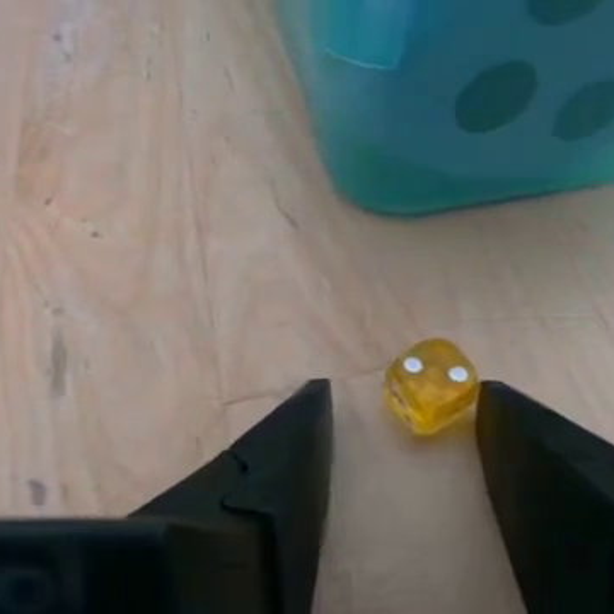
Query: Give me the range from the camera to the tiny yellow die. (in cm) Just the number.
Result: 11
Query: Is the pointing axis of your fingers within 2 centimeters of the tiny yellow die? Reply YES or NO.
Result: YES
